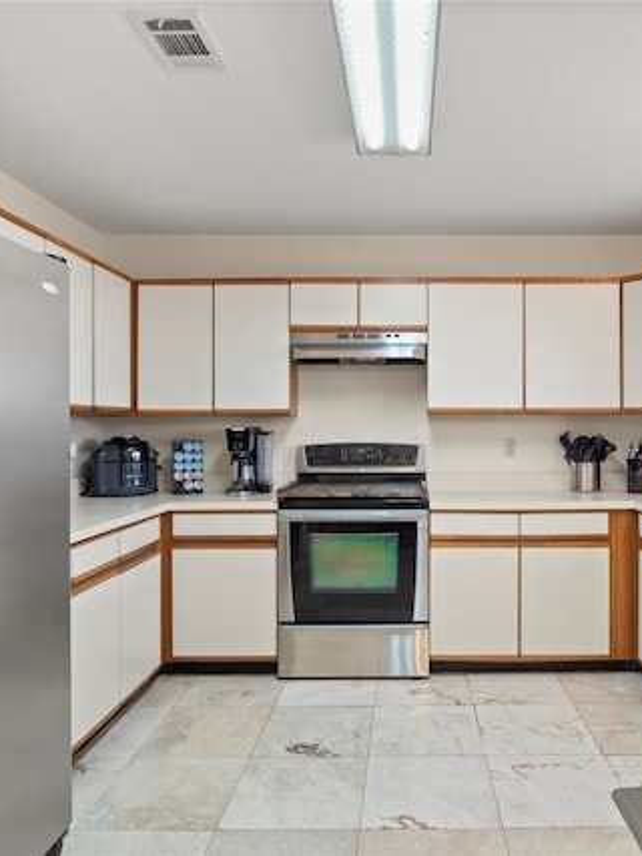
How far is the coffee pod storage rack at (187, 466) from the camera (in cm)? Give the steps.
Edges: (187, 439), (187, 494)
Real size ~ 32.5 cm
Size in pixels = 494 - 439 = 55 px
Focal length ~ 630 px
Depth = focal length * real size / size in pixels = 630 * 32.5 / 55 = 372.3 cm
